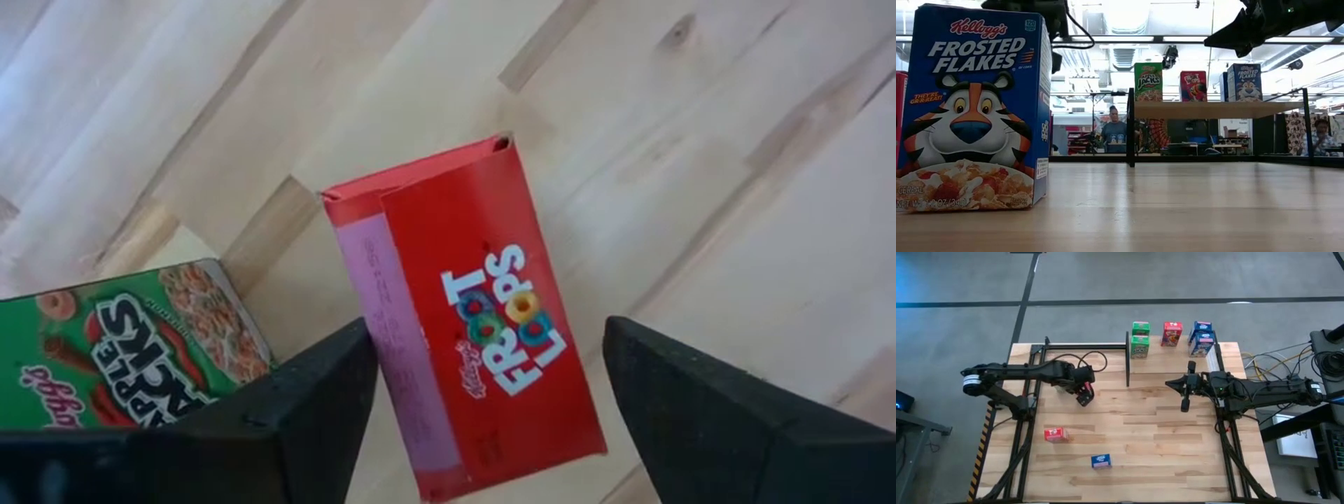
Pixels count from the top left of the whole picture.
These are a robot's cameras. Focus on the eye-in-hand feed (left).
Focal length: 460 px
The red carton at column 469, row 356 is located 1.7 centimeters from the end effector's fingertips.
